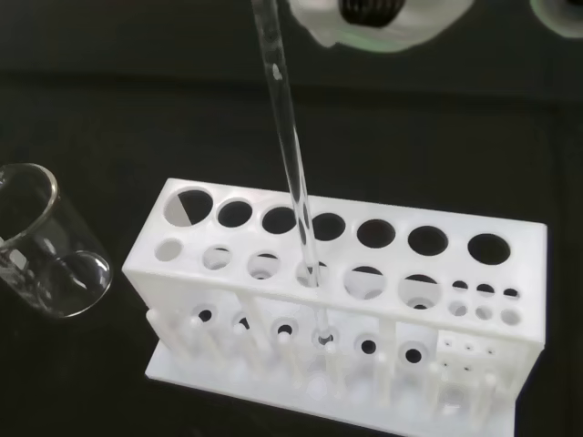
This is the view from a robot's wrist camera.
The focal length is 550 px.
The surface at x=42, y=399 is 0.0 cm above the table.
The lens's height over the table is 35.0 cm.
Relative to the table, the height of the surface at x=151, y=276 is 8.4 cm.
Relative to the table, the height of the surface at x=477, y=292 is 8.6 cm.
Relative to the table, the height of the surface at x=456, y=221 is 8.8 cm.
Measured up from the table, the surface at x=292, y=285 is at 9.1 cm.
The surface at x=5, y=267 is 7.2 cm above the table.
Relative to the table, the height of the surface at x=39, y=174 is 9.7 cm.
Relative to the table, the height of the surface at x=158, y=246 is 8.8 cm.
